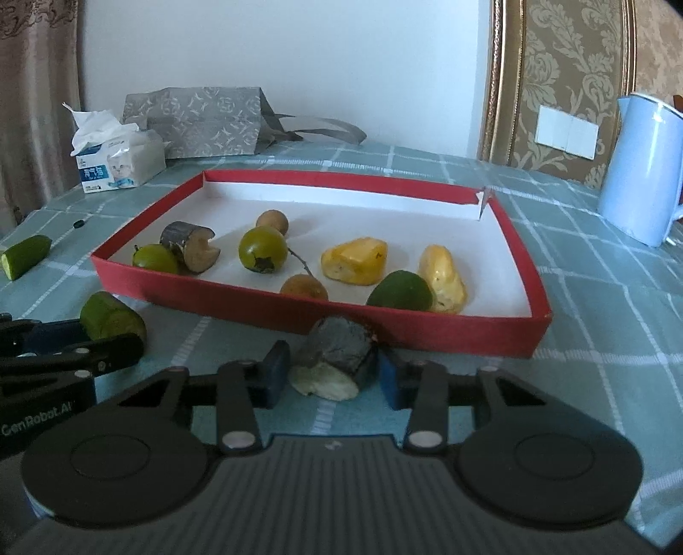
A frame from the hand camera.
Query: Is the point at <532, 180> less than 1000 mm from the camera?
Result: yes
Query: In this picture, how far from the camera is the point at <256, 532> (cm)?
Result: The camera is separated from the point at <256, 532> by 3.4 cm.
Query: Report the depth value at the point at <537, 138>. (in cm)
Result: In camera coordinates, the point at <537, 138> has a depth of 56.2 cm.
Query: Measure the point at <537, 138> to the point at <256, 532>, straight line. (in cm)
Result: Taking depth into account, the point at <537, 138> and the point at <256, 532> are 78.4 cm apart.
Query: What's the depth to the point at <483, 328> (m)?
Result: The camera is separated from the point at <483, 328> by 0.156 m.
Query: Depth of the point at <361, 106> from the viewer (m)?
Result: The point at <361, 106> is at a depth of 0.703 m.
